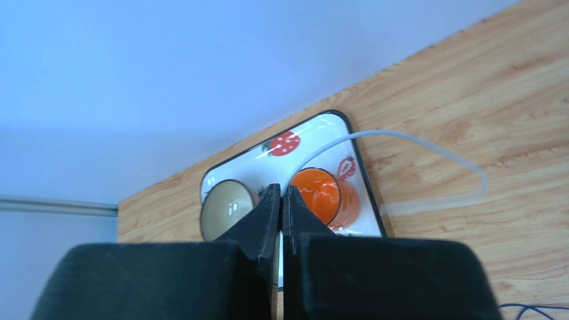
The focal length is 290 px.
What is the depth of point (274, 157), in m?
0.55
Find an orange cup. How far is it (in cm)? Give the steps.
Pixel: (329, 194)
Edge pixels: (303, 169), (354, 220)
Apparent span = √((354 - 303)² + (220 - 169)²) = 72 px
Real span ≈ 10.8 cm
Distance from the camera = focal length × real span / apparent span = 290 × 10.8 / 72 = 43.5 cm
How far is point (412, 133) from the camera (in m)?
0.42
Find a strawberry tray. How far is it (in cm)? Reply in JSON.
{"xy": [261, 166], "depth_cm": 56.0}
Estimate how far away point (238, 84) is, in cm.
43.8
